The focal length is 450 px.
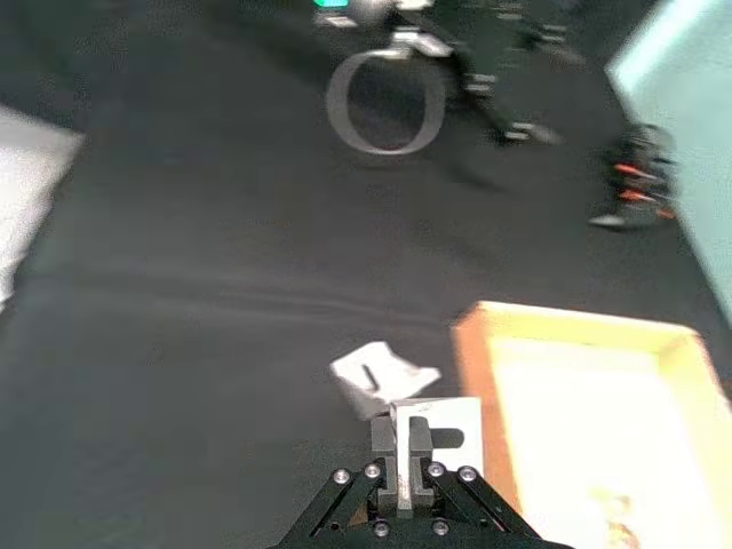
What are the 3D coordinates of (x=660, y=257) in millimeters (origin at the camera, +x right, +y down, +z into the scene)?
(308, -18, 465)

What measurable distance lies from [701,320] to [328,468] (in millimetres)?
401

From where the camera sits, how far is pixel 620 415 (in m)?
0.340

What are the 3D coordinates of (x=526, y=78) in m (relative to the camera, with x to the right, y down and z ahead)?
(0.200, -0.244, 0.554)

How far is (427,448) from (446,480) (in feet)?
0.045

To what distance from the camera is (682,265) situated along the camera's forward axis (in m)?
0.471

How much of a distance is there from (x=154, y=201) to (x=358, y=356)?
0.542 ft

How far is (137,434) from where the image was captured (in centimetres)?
22.3

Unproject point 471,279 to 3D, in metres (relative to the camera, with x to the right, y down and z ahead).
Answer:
(0.084, 0.003, 0.356)

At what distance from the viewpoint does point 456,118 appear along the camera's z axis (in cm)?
45.7

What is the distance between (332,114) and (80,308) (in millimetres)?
251

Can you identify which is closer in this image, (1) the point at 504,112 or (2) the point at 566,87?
(1) the point at 504,112

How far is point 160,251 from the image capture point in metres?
0.276

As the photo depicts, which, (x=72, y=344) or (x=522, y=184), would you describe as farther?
(x=522, y=184)

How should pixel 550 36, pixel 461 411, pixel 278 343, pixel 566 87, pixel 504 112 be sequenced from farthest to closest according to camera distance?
pixel 566 87 > pixel 550 36 > pixel 504 112 > pixel 278 343 > pixel 461 411

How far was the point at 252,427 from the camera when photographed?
0.799ft

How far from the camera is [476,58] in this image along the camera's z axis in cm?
30.0

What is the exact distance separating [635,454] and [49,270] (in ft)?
1.325

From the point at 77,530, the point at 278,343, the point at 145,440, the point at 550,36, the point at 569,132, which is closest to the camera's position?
the point at 77,530

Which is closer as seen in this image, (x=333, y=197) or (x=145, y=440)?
(x=145, y=440)

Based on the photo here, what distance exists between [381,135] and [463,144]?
90 mm

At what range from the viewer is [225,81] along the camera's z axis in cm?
36.6

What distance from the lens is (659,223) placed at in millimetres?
495
